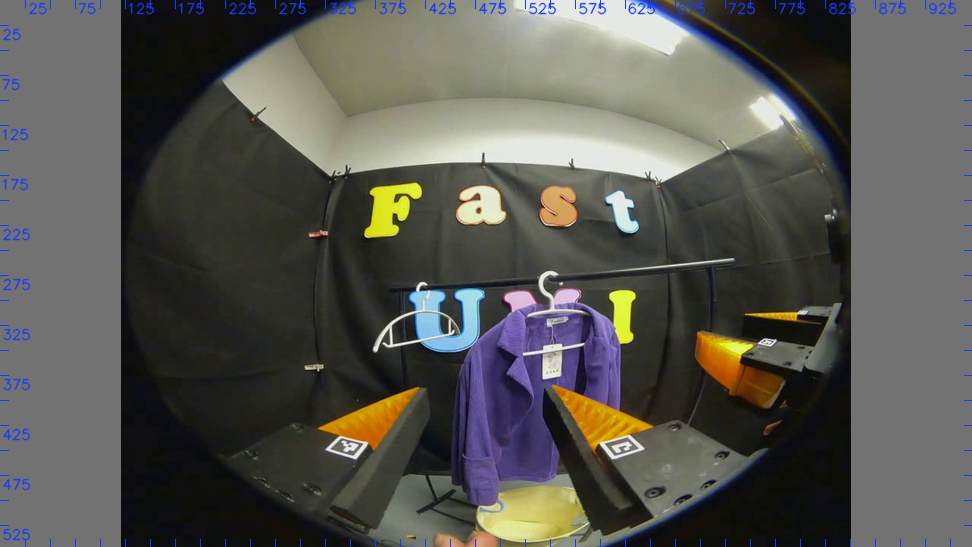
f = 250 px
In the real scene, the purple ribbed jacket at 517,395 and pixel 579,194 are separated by 111 cm, point to point.
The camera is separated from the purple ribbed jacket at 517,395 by 50 cm.
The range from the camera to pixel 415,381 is 103 cm.
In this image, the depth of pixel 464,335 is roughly 105 cm.
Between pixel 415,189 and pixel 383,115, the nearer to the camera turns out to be pixel 415,189.
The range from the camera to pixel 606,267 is 110 cm.
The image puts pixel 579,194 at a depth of 115 cm.
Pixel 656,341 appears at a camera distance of 105 cm.
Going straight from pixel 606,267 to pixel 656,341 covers 58 cm.
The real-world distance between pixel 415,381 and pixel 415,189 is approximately 108 cm.
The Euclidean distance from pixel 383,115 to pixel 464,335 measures 199 cm.
